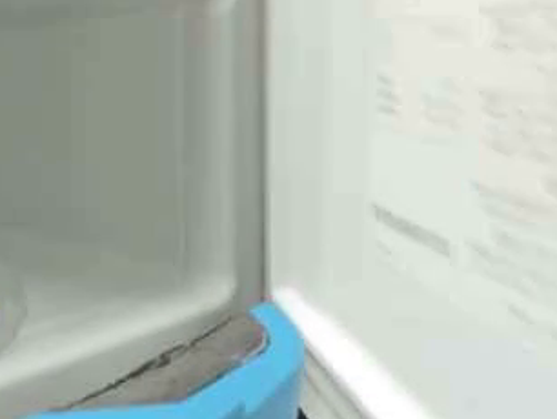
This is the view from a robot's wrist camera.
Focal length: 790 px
Pixel (x=213, y=226) sits 357 millimeters from the camera.
The segment joining pixel (x=110, y=135) and pixel (x=213, y=226) has a length of 84 millimeters.
By my estimate, pixel (x=110, y=135) is 399 millimeters from the camera.
The distance between the camera and pixel (x=73, y=343) comes out to 300 millimeters.
Taking depth into account, pixel (x=284, y=195) and pixel (x=84, y=90) are 140 millimeters apart.
The depth of pixel (x=284, y=195) is 336 millimeters.
